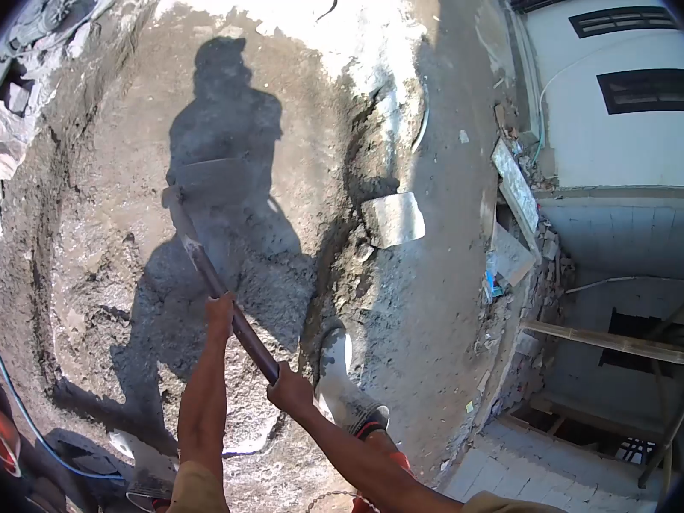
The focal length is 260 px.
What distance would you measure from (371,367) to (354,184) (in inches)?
28.45

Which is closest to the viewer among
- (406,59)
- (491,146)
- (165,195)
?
(165,195)

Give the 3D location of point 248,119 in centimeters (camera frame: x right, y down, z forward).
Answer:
(-30.4, -44.1, 72.9)

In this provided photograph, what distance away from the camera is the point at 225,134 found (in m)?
0.707

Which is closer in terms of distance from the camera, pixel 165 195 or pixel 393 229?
pixel 165 195

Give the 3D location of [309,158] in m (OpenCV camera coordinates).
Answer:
(-0.110, -0.333, 0.853)

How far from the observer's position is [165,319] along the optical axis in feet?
2.096

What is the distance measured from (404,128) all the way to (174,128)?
796mm

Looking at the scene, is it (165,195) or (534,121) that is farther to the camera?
(534,121)

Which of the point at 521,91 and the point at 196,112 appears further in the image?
the point at 521,91

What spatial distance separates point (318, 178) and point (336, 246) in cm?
24.2

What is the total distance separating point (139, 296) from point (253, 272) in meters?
0.381

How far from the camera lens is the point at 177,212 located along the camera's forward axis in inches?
21.87

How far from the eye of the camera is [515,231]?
5.264 ft

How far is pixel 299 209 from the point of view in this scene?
865 millimetres

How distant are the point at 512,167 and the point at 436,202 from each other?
0.822 m

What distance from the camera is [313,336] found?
77.3 centimetres

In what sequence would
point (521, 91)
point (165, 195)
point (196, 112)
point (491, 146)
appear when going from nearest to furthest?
point (165, 195), point (196, 112), point (491, 146), point (521, 91)

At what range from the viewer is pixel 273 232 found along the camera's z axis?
2.765ft

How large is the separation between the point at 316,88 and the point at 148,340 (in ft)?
3.276

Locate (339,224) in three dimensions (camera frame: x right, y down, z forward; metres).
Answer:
(-0.007, -0.106, 0.875)

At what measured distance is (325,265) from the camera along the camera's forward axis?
0.868 metres

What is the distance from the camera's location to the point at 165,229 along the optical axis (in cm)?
67.2
